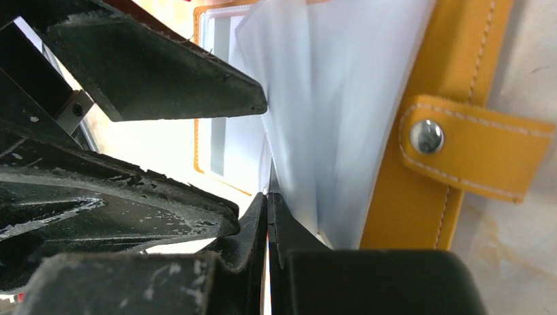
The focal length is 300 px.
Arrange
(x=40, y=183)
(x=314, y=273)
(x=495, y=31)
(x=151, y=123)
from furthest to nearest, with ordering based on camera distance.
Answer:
(x=151, y=123) → (x=495, y=31) → (x=40, y=183) → (x=314, y=273)

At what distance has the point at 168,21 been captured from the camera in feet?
0.720

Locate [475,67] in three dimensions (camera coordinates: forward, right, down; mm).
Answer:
(86, 58, -27)

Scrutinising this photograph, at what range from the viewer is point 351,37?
0.109 metres

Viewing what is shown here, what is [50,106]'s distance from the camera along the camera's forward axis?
0.125m

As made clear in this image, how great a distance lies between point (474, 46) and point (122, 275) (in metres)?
0.102

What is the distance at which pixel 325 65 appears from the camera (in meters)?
0.118

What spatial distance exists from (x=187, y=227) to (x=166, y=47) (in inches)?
2.51

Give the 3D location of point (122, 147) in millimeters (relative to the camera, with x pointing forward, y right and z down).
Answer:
(326, -174, -11)

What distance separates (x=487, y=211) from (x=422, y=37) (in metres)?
0.059

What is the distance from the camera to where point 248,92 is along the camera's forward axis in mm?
116

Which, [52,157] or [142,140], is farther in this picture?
[142,140]

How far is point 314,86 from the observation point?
122 mm

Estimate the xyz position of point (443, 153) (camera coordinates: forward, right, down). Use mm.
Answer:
(87, 49, -1)

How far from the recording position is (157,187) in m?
0.073

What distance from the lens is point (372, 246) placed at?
0.368 ft

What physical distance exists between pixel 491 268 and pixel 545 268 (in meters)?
0.013

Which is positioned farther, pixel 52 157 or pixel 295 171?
pixel 295 171

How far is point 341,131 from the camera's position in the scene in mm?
113

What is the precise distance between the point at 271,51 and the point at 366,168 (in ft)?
0.225

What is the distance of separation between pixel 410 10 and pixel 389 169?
0.170 feet

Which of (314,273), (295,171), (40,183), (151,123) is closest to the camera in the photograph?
(314,273)
